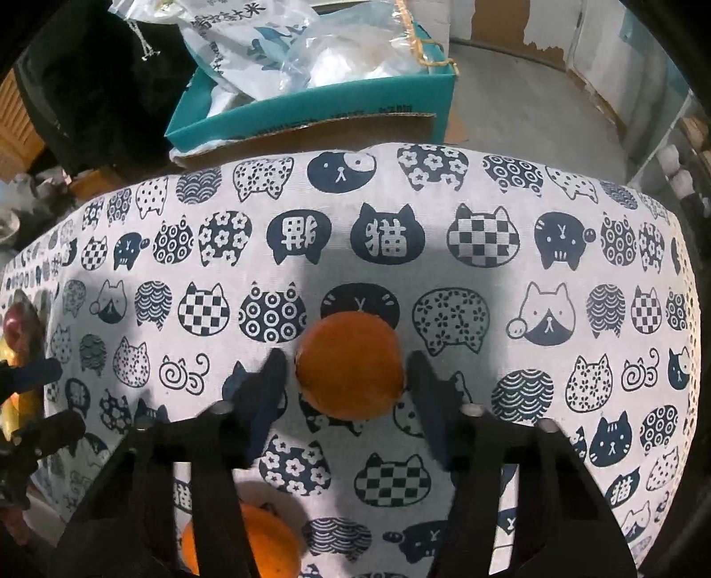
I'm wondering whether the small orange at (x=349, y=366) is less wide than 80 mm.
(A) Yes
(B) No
A

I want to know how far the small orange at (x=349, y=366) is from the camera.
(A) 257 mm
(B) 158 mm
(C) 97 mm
C

